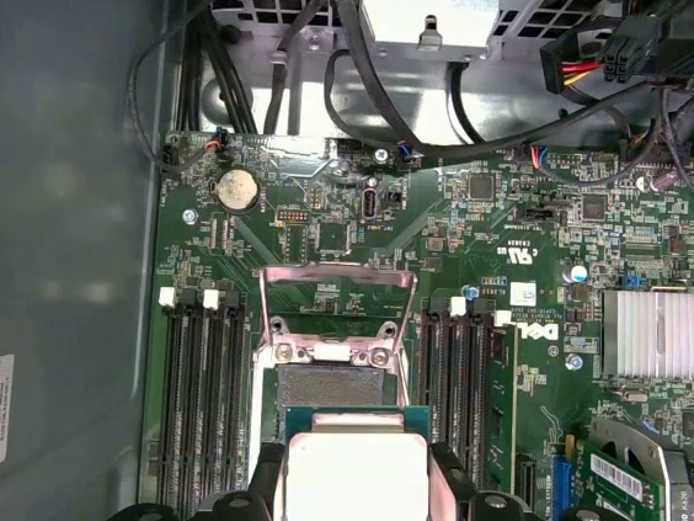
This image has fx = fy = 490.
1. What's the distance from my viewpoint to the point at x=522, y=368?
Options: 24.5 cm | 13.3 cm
24.5 cm
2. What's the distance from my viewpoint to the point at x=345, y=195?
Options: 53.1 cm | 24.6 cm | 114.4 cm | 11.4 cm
24.6 cm
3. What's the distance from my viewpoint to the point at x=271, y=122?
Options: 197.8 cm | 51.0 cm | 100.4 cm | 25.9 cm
25.9 cm
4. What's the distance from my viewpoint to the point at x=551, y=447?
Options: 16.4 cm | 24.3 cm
24.3 cm
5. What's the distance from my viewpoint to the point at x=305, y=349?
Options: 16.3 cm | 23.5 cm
23.5 cm
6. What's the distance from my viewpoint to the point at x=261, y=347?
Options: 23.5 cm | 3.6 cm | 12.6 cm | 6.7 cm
23.5 cm
